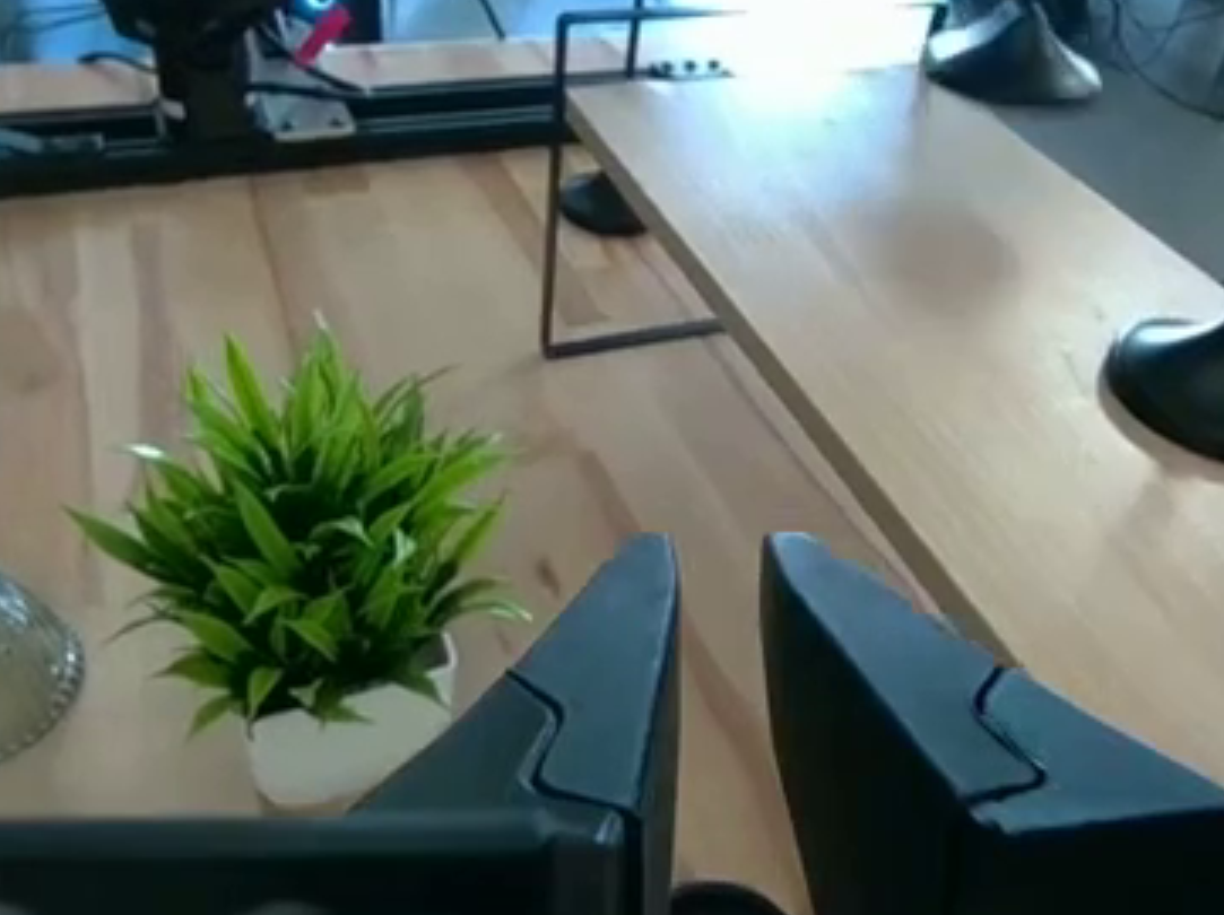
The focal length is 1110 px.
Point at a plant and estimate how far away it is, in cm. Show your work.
Position in the image: (306, 543)
Opposite edges: (190, 413), (428, 681)
Span in the image = √((428 - 190)² + (681 - 413)²) = 358 px
Physical span ≈ 10.5 cm
Distance = focal length · physical span / span in the image = 1110 · 10.5 / 358 = 32.6 cm
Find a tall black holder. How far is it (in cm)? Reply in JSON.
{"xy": [1201, 377], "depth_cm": 34.8}
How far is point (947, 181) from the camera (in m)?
0.47
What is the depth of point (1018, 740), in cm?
6.6
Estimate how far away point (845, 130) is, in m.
0.50
